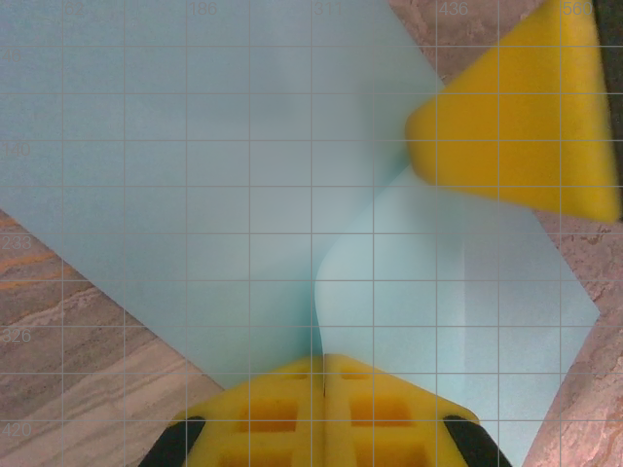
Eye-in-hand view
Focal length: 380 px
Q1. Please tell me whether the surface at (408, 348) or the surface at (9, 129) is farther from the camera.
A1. surface at (408, 348)

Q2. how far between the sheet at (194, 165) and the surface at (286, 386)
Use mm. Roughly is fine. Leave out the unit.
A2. 50

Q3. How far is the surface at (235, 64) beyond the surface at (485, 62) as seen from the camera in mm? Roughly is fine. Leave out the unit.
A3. 22

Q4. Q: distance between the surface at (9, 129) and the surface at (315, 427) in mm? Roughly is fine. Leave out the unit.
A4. 76

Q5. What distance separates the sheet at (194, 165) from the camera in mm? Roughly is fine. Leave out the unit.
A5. 83

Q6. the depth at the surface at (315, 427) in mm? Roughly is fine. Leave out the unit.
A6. 61

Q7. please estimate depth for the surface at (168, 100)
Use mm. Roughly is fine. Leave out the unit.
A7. 81

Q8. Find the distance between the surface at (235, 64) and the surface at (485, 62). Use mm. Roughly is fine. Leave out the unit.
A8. 53

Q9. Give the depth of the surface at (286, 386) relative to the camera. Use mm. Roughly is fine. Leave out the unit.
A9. 75

